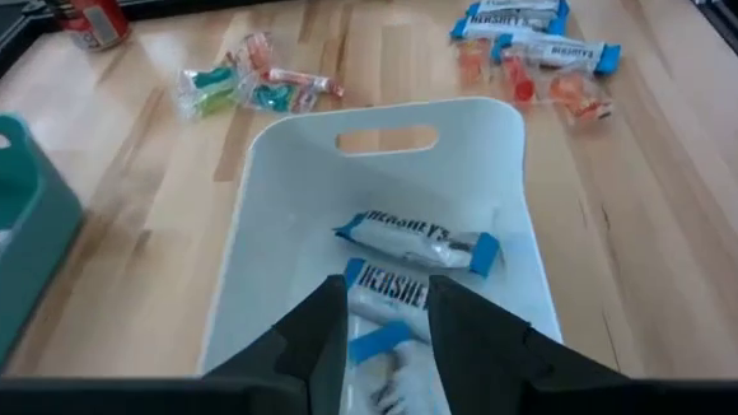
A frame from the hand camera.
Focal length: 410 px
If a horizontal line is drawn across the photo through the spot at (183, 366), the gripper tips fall above it.
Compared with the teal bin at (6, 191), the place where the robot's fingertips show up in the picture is lower.
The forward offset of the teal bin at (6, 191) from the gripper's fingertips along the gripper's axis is 9 inches.
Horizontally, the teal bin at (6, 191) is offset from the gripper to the left.
